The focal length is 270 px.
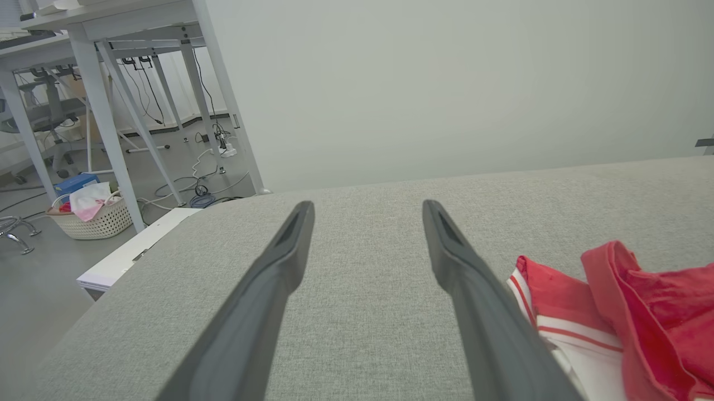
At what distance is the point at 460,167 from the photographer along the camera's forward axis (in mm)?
697

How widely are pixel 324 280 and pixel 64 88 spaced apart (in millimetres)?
2867

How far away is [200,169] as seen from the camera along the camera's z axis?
5.720ft

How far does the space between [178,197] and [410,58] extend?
1.25 m

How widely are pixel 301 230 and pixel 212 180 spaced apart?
1.69 metres

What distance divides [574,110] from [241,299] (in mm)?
786

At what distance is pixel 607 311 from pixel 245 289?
21.5 centimetres

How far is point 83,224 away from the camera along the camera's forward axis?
3.563 ft

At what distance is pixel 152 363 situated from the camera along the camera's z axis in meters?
0.23

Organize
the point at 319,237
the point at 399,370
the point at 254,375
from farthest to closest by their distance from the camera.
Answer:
the point at 319,237 > the point at 399,370 > the point at 254,375

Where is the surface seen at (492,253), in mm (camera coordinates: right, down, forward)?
(141, 66, 281)

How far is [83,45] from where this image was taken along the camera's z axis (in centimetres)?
76.2

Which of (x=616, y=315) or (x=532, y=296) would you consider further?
(x=532, y=296)

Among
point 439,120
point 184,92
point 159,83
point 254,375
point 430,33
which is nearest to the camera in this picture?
point 254,375

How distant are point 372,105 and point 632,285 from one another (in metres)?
0.56

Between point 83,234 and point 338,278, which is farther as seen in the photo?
point 83,234

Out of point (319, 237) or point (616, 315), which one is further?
point (319, 237)

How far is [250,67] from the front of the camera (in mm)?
616

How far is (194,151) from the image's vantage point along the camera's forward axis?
210.0cm

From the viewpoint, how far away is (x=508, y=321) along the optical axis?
0.198 feet

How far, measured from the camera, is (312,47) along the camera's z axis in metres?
0.58

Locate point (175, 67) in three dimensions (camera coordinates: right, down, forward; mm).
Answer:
(-1716, -1163, 2515)

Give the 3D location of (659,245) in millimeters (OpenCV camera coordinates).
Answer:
(306, 57, 258)
